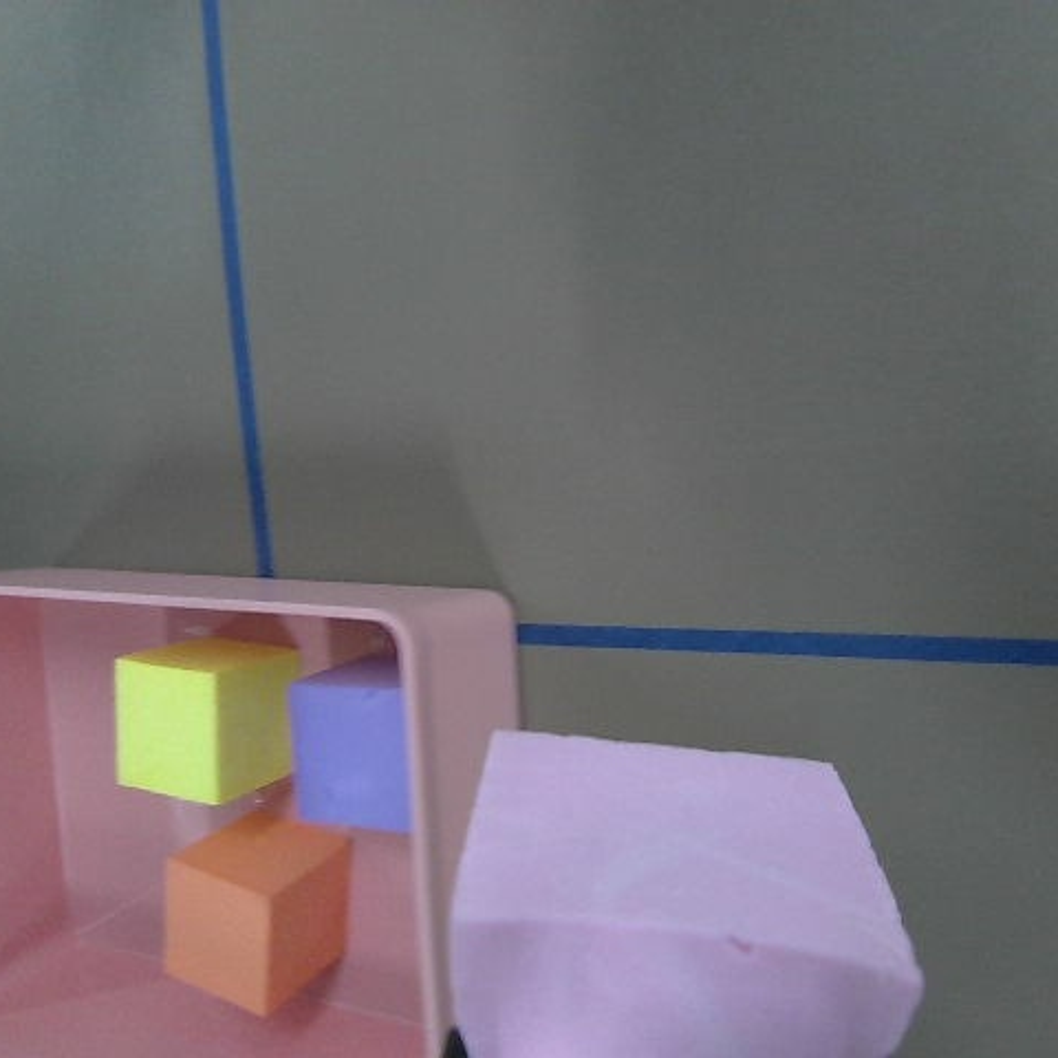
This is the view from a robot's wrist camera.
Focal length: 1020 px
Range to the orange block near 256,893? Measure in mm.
453 mm

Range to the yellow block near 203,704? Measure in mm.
456 mm

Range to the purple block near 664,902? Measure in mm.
116 mm

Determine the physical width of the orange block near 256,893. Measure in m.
0.083 m

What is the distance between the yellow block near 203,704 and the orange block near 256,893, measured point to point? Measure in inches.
3.4 in

